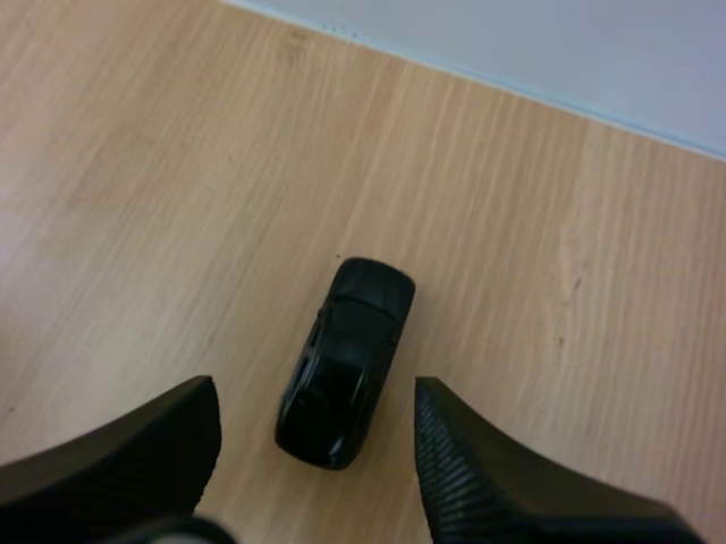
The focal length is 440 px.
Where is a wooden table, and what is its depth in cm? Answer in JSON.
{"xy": [136, 170], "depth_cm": 17.2}
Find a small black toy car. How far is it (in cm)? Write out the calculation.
Location: (346, 363)
Endpoints: (307, 461), (383, 263)
Size in the image = √((383 − 307)² + (461 − 263)²) = 212 px
Actual size ≈ 6.6 cm
Distance = focal length × actual size ÷ size in the image = 440 × 6.6 ÷ 212 = 13.7 cm
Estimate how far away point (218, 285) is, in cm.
16.0
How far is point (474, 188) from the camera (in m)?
0.171
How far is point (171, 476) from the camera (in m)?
0.095
